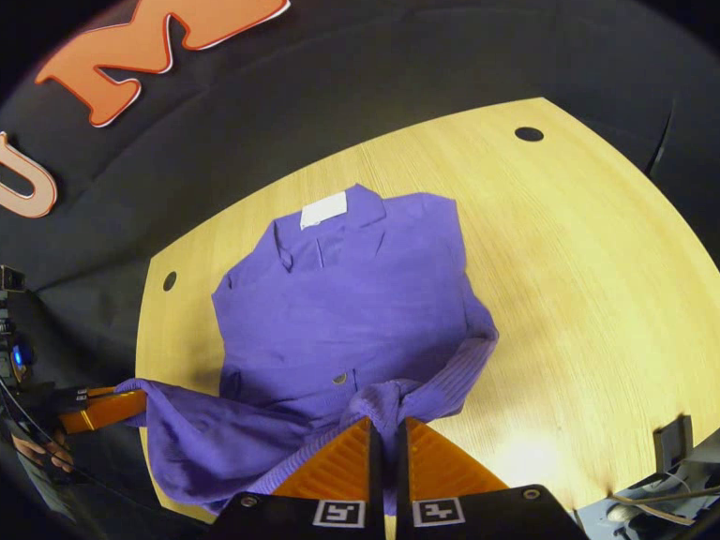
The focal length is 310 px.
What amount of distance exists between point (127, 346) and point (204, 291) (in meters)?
0.554

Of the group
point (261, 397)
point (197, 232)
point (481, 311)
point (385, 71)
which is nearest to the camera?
point (481, 311)

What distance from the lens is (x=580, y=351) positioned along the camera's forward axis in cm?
25.3

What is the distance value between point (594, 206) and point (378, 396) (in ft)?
1.394

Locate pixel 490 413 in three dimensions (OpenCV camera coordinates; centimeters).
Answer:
(13.6, 16.8, 25.9)

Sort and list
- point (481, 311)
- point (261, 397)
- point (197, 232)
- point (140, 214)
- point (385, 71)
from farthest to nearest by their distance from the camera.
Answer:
point (197, 232) → point (140, 214) → point (385, 71) → point (261, 397) → point (481, 311)

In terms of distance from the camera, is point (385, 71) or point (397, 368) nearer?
point (397, 368)

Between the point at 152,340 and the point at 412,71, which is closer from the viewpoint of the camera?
the point at 412,71

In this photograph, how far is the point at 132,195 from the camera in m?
0.469

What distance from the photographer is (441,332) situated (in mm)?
323

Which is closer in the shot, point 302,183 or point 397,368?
point 397,368

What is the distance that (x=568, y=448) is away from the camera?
20.1 cm

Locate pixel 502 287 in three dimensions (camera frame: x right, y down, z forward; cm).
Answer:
(16.9, 2.1, 33.0)

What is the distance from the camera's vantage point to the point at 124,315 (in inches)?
26.67

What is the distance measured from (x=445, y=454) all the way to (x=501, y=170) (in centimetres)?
47.0

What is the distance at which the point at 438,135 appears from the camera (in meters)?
0.526

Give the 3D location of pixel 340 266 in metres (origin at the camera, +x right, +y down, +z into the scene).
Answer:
(-0.028, -0.006, 0.432)

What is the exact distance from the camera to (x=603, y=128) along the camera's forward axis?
0.494m

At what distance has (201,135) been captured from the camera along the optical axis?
0.420 metres

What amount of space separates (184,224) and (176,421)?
57.5 centimetres

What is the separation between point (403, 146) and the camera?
1.767 feet

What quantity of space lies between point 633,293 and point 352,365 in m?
0.369

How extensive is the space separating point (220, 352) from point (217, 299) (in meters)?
0.109
